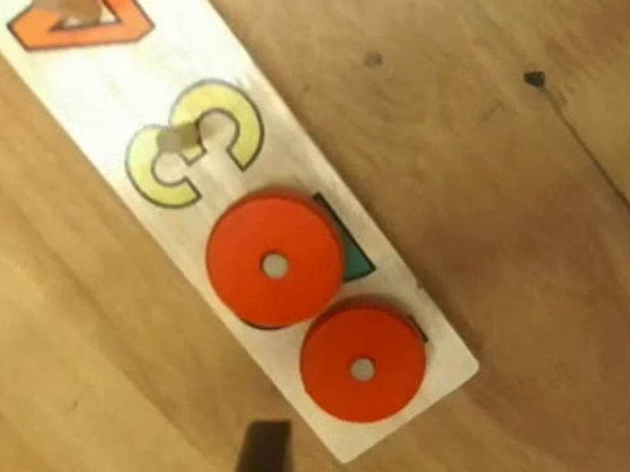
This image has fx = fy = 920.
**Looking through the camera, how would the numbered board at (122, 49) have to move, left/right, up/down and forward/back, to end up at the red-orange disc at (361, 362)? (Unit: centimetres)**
right: 6.7; down: 8.8; forward: 0.5

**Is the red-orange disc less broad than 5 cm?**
yes

